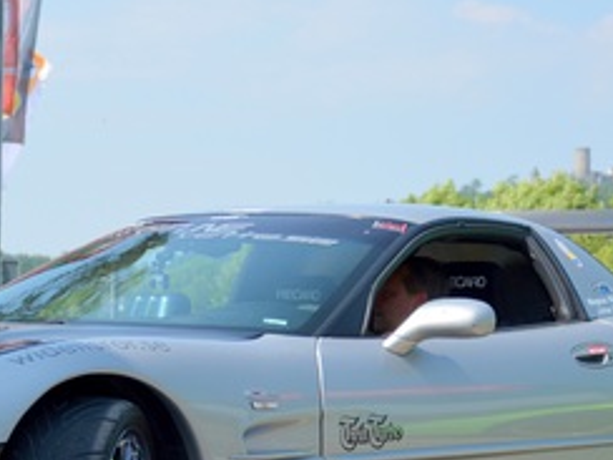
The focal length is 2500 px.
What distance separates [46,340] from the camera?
6572 millimetres

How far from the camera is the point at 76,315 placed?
24.1ft

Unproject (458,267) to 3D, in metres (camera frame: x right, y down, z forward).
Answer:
(0.49, 0.12, 8.09)

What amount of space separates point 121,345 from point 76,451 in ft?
1.49

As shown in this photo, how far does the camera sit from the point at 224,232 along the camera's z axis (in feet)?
25.5

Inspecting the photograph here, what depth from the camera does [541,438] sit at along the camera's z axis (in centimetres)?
764

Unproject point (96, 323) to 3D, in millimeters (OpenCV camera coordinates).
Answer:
(-607, 269, 7224)

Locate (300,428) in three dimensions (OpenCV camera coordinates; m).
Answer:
(-0.02, 0.55, 6.93)

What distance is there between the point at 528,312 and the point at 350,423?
1222 millimetres

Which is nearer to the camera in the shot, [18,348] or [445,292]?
[18,348]

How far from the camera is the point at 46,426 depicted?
20.7 ft

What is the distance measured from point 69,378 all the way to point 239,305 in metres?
1.08

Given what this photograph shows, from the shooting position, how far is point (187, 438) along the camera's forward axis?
6.67 metres

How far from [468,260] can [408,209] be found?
0.85 feet

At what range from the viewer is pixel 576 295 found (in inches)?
321

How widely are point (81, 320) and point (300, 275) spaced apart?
0.68 meters

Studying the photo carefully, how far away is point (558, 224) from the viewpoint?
32.4 ft

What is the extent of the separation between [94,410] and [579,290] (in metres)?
2.32

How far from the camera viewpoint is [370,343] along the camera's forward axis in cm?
729
